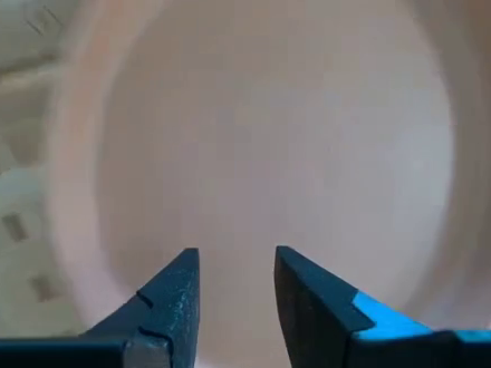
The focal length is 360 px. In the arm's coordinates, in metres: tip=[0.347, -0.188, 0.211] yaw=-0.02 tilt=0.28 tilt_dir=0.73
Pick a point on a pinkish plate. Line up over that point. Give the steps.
Pinkish plate: pixel (288, 167)
Where the gripper would land: (207, 227)
Error right in the picture ≈ 0.036 m
Error up in the picture ≈ 0.025 m
Picture right, in the arm's axes = (cos(yaw), sin(yaw)) = (cos(-0.02), sin(-0.02)) = (1.000, -0.020)
Picture up, in the arm's axes = (-sin(yaw), cos(yaw)) = (0.020, 1.000)
Move = error right × picture right + error up × picture up = 0.036 × (1.000, -0.020) + 0.025 × (0.020, 1.000) = (0.036, 0.024) m
Target = tip + move = (0.347, -0.188) + (0.036, 0.024) = (0.383, -0.164) m
Distance to move = √(0.036² + 0.024²) = 0.043 m
Already lined up (within 0.02 m)? 0.043 ≥ 0.02, so no
